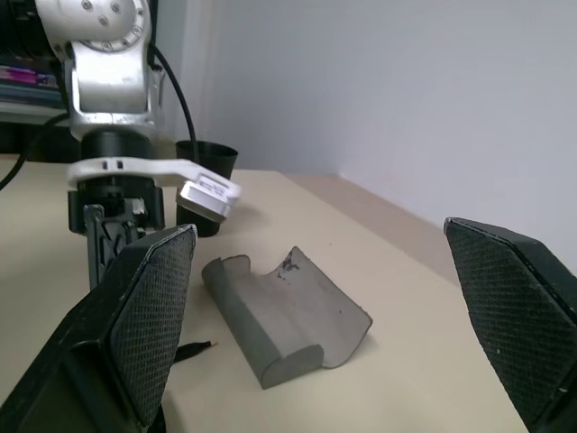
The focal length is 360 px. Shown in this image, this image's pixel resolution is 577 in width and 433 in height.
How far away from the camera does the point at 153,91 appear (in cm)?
26.4

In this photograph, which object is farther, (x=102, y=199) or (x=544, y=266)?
(x=102, y=199)

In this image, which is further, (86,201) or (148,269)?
(86,201)

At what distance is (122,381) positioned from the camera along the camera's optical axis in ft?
0.198

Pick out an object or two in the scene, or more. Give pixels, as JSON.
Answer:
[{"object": "cup", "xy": [215, 158]}]

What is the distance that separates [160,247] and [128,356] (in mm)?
23

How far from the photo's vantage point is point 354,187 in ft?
2.890

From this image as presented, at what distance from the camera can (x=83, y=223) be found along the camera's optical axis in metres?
0.230

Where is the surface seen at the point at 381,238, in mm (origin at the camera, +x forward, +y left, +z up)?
(599, -159, -41)

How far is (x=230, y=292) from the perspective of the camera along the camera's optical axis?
0.325 meters

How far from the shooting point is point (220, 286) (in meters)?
0.338

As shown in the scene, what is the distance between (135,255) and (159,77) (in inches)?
9.81

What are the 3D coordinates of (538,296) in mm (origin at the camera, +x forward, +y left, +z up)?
(64, -45, -15)

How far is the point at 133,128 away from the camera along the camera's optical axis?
0.248m

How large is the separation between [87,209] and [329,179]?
0.720m

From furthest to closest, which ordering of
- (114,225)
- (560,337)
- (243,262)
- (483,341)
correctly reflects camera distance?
(243,262) → (114,225) → (483,341) → (560,337)

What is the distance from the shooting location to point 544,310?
6.3 centimetres

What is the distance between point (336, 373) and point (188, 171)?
200mm
